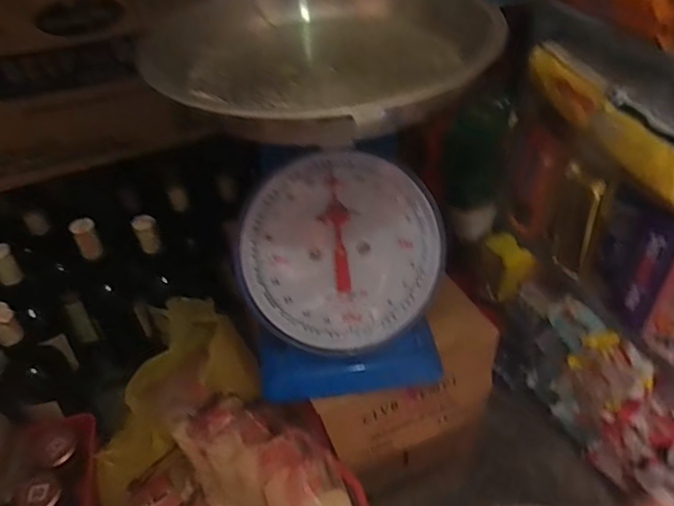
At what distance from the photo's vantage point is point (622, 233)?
1.988 ft

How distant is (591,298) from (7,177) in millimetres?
819

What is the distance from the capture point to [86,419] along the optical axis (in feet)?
2.576

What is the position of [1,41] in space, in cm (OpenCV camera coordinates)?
(-39.8, -25.0, 61.6)

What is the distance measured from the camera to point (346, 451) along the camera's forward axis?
58.1 centimetres

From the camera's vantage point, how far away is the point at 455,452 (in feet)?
2.507

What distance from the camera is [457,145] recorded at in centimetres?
71.1

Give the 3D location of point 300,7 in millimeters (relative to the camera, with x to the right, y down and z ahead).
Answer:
(-35, -235, 501)

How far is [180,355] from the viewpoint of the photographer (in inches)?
30.70

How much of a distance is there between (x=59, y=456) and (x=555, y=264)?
74.3 cm

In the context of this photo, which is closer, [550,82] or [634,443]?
[550,82]

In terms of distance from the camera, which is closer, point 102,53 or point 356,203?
point 356,203

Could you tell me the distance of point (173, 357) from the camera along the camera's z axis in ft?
2.541

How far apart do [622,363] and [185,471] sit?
1.849 ft

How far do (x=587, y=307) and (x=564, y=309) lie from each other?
0.032 metres

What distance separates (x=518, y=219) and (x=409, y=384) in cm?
32.8

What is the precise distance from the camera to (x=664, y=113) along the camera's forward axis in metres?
0.520

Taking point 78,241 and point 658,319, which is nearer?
point 658,319

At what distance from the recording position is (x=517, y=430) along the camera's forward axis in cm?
88.8

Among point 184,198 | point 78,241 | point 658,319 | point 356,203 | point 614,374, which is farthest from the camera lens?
point 184,198

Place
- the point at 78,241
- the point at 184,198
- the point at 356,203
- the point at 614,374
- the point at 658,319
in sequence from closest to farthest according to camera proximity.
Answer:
the point at 356,203 < the point at 658,319 < the point at 614,374 < the point at 78,241 < the point at 184,198

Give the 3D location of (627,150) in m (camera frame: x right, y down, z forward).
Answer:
(0.294, -0.104, 0.536)

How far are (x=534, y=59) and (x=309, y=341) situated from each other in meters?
0.422
